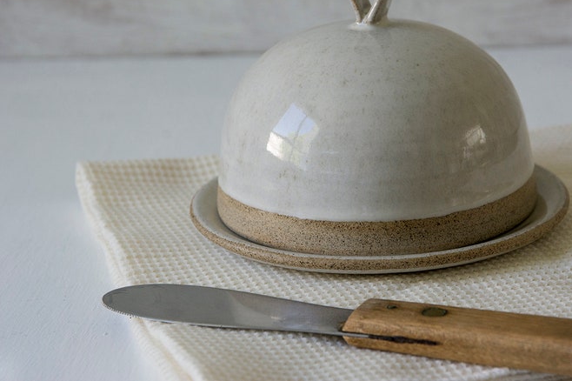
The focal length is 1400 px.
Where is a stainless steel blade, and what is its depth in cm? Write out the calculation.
Location: (225, 310)
Endpoints: (105, 297), (366, 336)
Size in pixels = √((366 - 105)² + (336 - 297)²) = 264 px
Physical size ≈ 10.1 cm
Depth = focal length × physical size / size in pixels = 1400 × 10.1 / 264 = 53.6 cm
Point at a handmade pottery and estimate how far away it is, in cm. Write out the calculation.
Location: (374, 137)
Endpoints: (222, 143), (525, 132)
Size in pixels = √((525 - 222)² + (143 - 132)²) = 303 px
Physical size ≈ 12.2 cm
Depth = focal length × physical size / size in pixels = 1400 × 12.2 / 303 = 56.4 cm
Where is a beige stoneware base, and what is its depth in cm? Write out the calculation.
Location: (386, 263)
Endpoints: (206, 237), (563, 216)
Size in pixels = √((563 - 206)² + (237 - 216)²) = 358 px
Physical size ≈ 14.4 cm
Depth = focal length × physical size / size in pixels = 1400 × 14.4 / 358 = 56.3 cm
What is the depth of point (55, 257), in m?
0.629
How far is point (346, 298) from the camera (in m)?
0.542
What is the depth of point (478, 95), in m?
0.569
